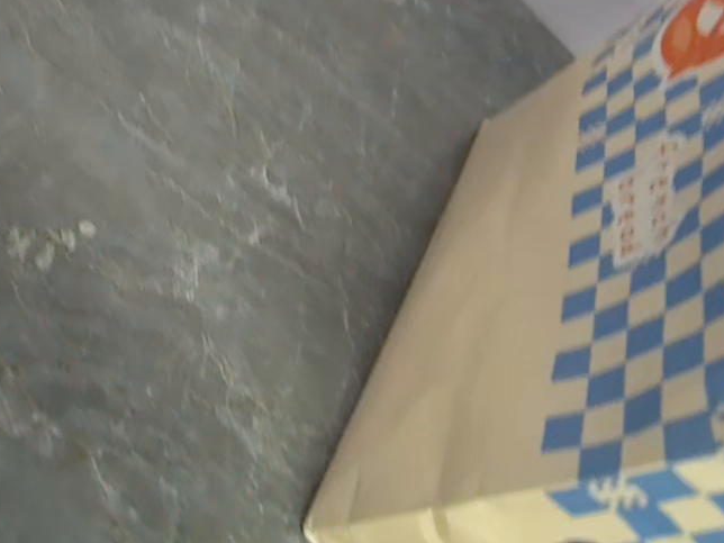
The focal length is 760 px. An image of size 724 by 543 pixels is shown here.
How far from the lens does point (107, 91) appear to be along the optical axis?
0.305m

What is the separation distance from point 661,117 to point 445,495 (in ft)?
0.474

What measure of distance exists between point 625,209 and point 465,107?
22.1 cm

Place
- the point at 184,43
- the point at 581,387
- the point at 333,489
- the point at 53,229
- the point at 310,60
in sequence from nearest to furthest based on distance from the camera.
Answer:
the point at 581,387
the point at 53,229
the point at 333,489
the point at 184,43
the point at 310,60

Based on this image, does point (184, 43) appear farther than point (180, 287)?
Yes

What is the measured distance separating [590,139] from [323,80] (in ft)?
0.474

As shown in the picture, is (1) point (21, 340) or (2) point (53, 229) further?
(2) point (53, 229)

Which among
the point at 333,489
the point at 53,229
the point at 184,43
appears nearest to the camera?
the point at 53,229

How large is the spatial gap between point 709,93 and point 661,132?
0.018 metres

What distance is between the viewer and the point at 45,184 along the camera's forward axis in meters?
0.271

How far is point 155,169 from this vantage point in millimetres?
310

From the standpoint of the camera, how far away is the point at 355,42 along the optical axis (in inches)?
17.29

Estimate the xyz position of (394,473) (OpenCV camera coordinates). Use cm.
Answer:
(0.7, 6.3, 27.9)

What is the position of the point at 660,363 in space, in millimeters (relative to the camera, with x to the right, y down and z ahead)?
(73, 20, 227)

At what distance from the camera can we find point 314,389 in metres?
0.328

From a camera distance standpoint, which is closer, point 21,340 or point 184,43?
point 21,340

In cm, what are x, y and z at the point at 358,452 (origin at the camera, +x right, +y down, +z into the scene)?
(-0.5, 6.1, 30.0)

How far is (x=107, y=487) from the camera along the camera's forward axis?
0.252 metres

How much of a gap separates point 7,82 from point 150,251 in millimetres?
86

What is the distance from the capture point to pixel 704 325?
0.730ft

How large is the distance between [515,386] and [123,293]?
13.8 centimetres

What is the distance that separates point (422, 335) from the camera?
32.5 centimetres

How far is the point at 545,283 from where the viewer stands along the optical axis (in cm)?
28.7
